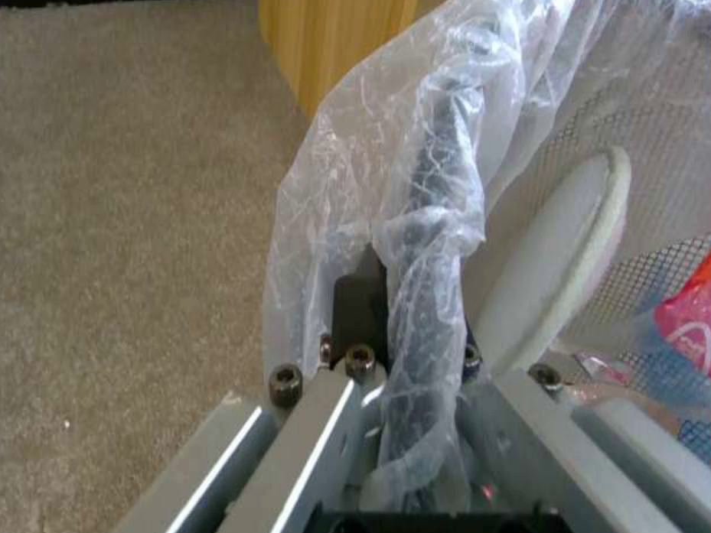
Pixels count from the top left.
**Given the spot at column 272, row 92 and the spot at column 82, row 429, return the one closer to the camera. Reply in plain English.**
The spot at column 82, row 429 is the nearer one.

**How much distance separates the camera from the spot at column 17, row 106? Reply in plain English.**
Approximately 51.2 cm.

**Where along the depth axis is the spot at column 141, row 271, counting from the camera? Reply in plain English.**
It's roughly 42.5 cm from the lens.

**Quick one: depth of the spot at column 150, row 123? Reply in plain English.**
Somewhere near 55.0 cm.

**From the viewpoint of this shot, is the spot at column 254, row 237 under 70 cm away? Write 1 for yes and 0 for no.**
1

**depth from camera for the spot at column 87, row 154
Reply in plain English.**
Its depth is about 49.4 cm.

